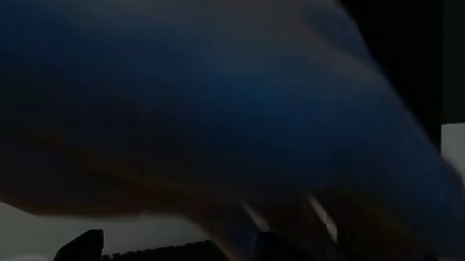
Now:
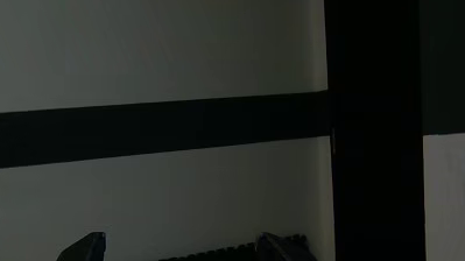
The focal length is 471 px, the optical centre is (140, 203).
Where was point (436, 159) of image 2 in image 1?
[455, 148]
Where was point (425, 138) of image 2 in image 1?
[444, 127]
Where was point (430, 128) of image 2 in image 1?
[450, 117]
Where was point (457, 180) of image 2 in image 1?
out of view
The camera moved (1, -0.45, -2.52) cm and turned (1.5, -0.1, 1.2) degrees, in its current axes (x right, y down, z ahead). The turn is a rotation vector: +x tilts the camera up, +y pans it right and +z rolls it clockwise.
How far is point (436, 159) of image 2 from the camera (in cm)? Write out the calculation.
Same point in image 1: (455, 148)
Lens distortion: too large to triangulate
Depth by eye ~ 68.6 cm
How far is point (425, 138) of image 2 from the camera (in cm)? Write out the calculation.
Same point in image 1: (444, 127)
Lens distortion: too large to triangulate
Depth by eye ~ 69.4 cm
